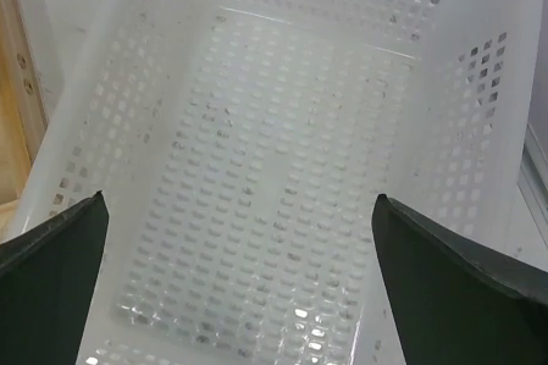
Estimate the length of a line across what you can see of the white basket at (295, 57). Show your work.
Actual span ≈ 26.5 cm
Edges: (47, 132), (503, 235)
Apparent span = √((503 - 47)² + (235 - 132)²) = 467 px
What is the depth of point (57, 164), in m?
0.283
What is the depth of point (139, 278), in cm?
36.0
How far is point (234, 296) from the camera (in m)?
0.354
